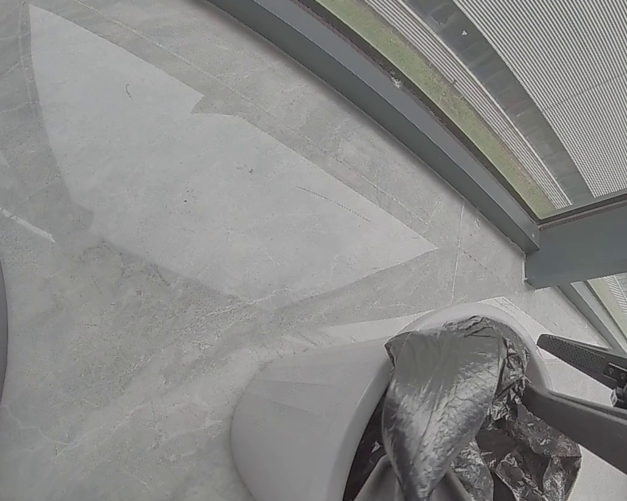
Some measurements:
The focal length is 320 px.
Of the spot at (156, 337) and the spot at (592, 142), nearest the camera position is the spot at (156, 337).
Of the spot at (606, 469) and the spot at (206, 253), nearest the camera position is the spot at (206, 253).
Of the spot at (487, 110) and the spot at (583, 90), nearest the camera position is the spot at (583, 90).
The z-distance from the camera to the spot at (341, 203) is 44 cm.
